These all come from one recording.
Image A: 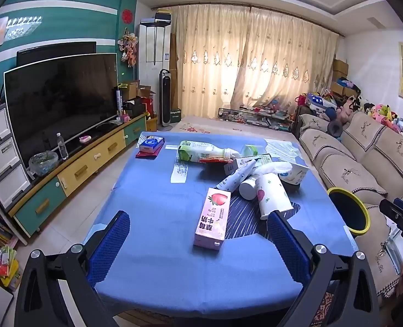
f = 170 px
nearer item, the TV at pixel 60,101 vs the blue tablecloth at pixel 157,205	The blue tablecloth.
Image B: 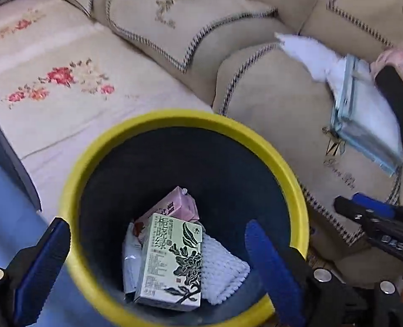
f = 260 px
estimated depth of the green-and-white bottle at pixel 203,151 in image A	18.6 inches.
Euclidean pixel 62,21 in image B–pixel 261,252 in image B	62.7 inches.
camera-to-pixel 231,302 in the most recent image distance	10.0 inches.
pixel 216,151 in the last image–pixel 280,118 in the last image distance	17.9 inches.
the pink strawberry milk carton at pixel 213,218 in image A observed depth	11.3 inches.
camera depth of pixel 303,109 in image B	26.2 inches.
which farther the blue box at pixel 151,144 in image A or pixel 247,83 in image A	Pixel 247,83 in image A.
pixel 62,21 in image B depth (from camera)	46.2 inches.
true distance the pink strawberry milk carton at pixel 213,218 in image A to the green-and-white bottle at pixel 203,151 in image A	8.9 inches.
